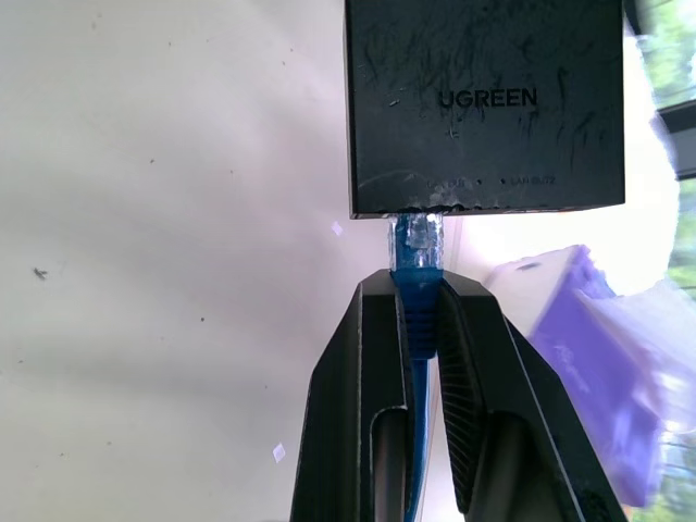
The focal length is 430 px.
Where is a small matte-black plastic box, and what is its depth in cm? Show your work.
Pixel: (486, 103)
Endpoints: (348, 108), (622, 106)
Size in pixels = √((622 − 348)² + (108 − 106)²) = 274 px
Physical size ≈ 5.3 cm
Distance = focal length × physical size / size in pixels = 430 × 5.3 / 274 = 8.3 cm
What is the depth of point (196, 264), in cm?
14.8
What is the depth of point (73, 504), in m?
0.111
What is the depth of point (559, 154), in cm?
8.2
